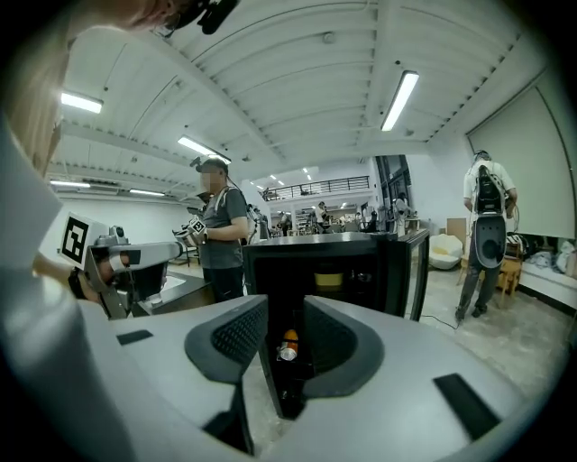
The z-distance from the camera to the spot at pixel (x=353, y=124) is 2.21 meters.
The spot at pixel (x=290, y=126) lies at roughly 2.30 meters from the camera.
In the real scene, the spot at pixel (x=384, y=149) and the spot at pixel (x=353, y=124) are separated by 1.24 meters, point to point.
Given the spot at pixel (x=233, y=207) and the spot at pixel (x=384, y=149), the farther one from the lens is the spot at pixel (x=384, y=149).
